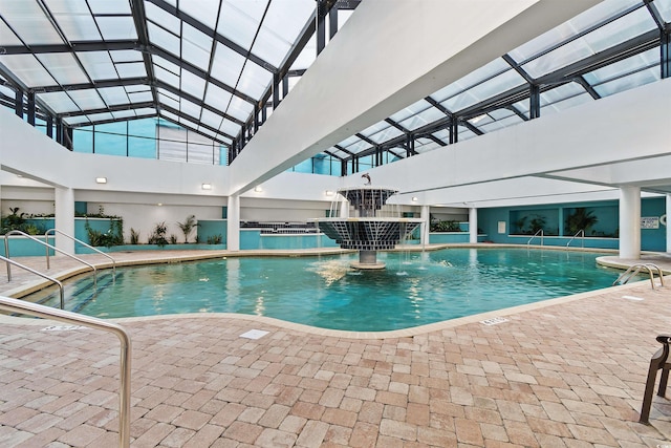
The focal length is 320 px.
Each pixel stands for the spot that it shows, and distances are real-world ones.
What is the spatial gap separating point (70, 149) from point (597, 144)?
17.5 metres

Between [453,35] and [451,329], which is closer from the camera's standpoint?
[453,35]

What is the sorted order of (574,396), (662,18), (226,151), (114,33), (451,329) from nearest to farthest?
(574,396)
(451,329)
(662,18)
(114,33)
(226,151)

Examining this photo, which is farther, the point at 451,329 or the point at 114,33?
the point at 114,33

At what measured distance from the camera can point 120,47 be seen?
903cm

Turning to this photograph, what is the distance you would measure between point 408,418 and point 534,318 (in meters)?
3.25

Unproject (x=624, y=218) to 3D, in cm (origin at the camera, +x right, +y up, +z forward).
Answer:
(1110, 20, 1219)

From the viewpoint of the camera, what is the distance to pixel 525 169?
8406 mm

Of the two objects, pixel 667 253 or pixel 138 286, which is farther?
pixel 667 253

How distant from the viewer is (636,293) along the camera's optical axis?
609 cm

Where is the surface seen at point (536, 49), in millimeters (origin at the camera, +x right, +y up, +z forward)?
(4818, 4177, 7609)

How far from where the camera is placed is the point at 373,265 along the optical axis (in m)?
9.98

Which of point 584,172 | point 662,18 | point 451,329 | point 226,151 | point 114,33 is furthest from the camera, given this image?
point 226,151

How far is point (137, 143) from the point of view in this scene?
14094mm

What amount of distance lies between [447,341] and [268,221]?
48.2ft

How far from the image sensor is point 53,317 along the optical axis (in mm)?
1291

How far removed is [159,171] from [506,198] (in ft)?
56.6

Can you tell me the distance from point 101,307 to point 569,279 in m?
11.0

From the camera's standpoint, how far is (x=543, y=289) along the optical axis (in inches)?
292

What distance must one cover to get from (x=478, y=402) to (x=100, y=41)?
11671 mm

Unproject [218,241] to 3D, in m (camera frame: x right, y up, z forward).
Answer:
(-5.57, -0.85, 15.11)

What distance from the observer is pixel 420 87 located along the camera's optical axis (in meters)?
3.56

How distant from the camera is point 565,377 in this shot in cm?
272
